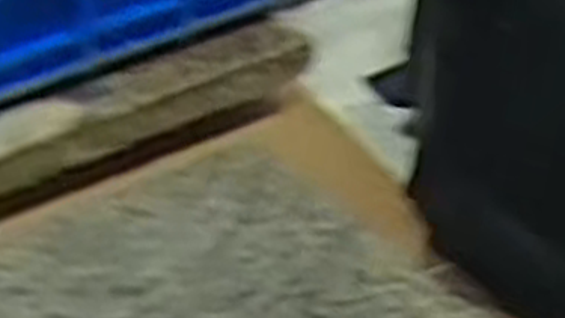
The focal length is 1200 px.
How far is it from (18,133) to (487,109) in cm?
24.4

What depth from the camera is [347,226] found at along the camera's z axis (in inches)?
23.42

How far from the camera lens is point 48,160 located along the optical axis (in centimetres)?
62.5

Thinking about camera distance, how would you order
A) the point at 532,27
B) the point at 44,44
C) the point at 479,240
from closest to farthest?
the point at 532,27, the point at 479,240, the point at 44,44

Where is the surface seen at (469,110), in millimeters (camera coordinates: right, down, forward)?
(83, -21, 528)

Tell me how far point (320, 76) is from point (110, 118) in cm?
14.4

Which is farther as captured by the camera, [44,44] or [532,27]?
[44,44]

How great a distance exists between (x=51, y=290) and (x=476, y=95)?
0.692ft

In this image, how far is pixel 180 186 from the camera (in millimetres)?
620

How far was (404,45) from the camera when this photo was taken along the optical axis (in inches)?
30.75

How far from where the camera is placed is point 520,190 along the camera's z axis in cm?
52.1

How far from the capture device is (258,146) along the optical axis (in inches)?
25.71

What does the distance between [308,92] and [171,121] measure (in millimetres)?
98

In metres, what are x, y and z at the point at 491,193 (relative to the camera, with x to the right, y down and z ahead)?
(0.094, 0.016, 0.534)

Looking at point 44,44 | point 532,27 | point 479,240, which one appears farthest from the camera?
point 44,44

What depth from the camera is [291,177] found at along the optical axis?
62.9 cm

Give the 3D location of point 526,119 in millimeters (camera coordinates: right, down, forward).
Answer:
(105, -17, 509)

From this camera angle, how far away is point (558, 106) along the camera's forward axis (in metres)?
0.495

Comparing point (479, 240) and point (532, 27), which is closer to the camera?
point (532, 27)

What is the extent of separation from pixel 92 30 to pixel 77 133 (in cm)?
5.4

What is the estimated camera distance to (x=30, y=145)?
62.1 cm

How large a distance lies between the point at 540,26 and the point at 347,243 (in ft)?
0.503
